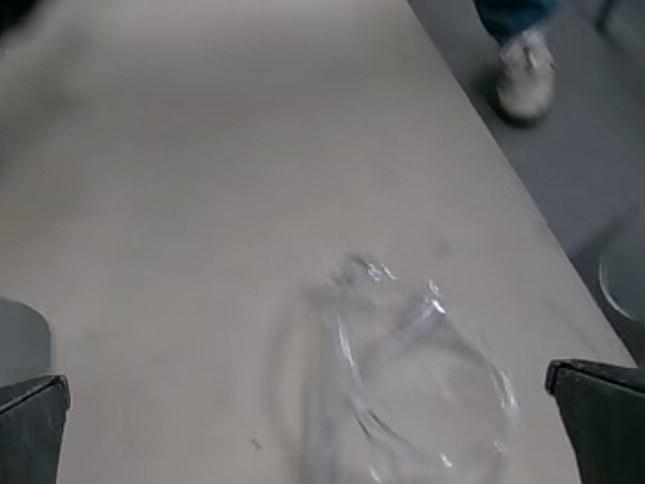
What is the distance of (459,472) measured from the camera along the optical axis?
152 mm

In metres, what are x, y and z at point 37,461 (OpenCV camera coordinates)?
(-0.036, 0.027, 0.084)

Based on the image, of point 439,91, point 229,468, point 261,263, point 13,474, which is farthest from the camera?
point 439,91

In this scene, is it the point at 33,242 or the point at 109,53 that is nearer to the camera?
the point at 33,242

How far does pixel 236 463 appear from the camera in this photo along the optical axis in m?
0.151

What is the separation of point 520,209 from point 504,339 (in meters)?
0.045

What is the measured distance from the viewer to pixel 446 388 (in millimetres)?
165

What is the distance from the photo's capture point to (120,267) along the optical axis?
18.6cm

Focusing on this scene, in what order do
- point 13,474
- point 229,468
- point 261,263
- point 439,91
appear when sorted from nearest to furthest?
1. point 13,474
2. point 229,468
3. point 261,263
4. point 439,91

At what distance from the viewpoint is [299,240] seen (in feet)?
0.637

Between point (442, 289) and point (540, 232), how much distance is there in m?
0.034

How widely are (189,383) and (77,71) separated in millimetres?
125

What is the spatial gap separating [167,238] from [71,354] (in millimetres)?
43

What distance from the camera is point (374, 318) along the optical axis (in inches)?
6.99

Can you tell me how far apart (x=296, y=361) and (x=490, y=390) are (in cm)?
4.5

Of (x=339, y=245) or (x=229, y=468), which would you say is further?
(x=339, y=245)

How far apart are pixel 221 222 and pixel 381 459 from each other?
0.080m

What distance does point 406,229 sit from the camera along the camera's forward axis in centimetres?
19.7

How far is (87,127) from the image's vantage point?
0.719 feet

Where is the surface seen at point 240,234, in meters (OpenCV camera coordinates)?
(-0.023, -0.002, 0.195)

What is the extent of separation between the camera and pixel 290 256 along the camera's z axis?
0.190 meters

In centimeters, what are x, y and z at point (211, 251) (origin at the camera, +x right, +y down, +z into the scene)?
(-3.0, 0.3, 19.1)

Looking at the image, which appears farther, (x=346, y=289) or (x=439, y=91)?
(x=439, y=91)
